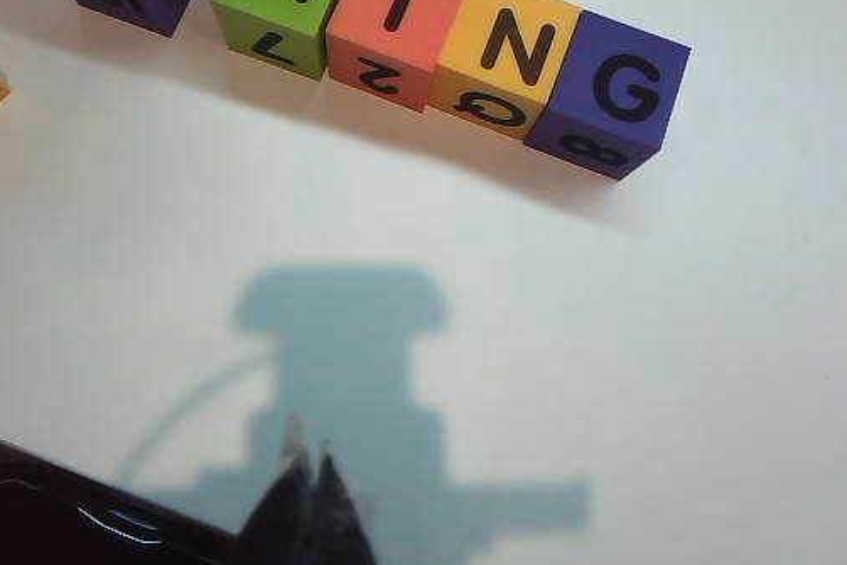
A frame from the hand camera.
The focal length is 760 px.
1. How far laterally do the gripper fingers have to travel to be aligned with the orange block near (395, 12)? Answer in cm.
right by 0.8
2. How far is the orange block near (395, 12) in front of your fingers, counting only the direction they point? Answer in cm. Leave out the unit.
26.4
